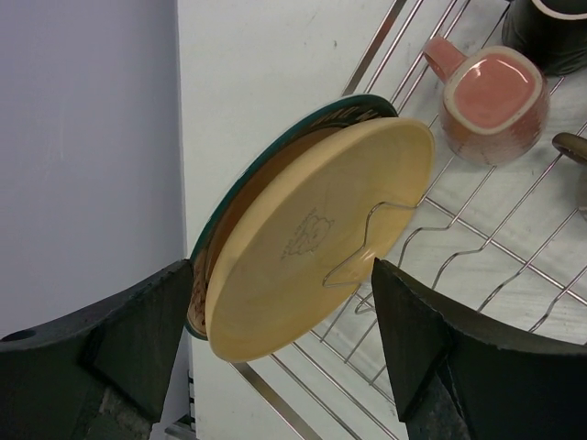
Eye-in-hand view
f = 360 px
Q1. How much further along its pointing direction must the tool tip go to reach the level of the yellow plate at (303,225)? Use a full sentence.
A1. Only counting the approach direction, the yellow plate at (303,225) is forward of the fingertip plane by 7.3 centimeters.

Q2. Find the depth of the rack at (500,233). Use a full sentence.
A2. The range from the camera to the rack is 29.0 centimeters.

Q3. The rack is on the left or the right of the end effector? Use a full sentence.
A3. Horizontally, the rack is offset from the gripper to the right.

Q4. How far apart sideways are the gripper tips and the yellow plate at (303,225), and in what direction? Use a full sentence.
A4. With respect to the gripper tips, the lateral displacement of the yellow plate at (303,225) is 1.1 centimeters right.

